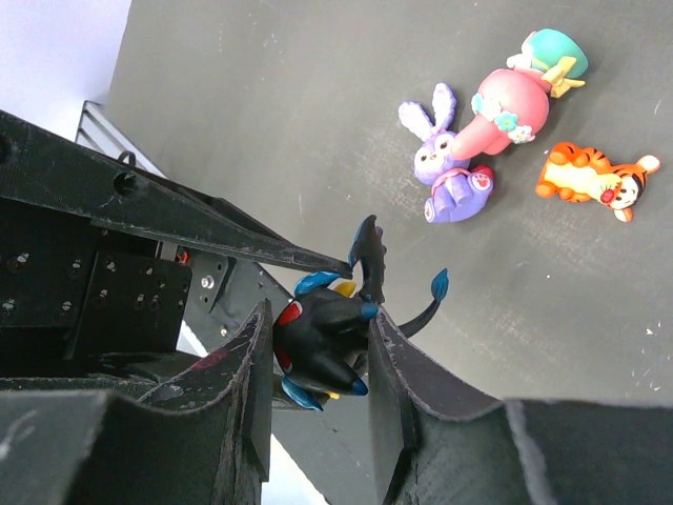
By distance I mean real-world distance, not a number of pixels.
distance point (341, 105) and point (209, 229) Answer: My estimate is 0.226m.
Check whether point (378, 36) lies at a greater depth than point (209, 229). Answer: yes
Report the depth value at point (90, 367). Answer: Somewhere near 0.138m.
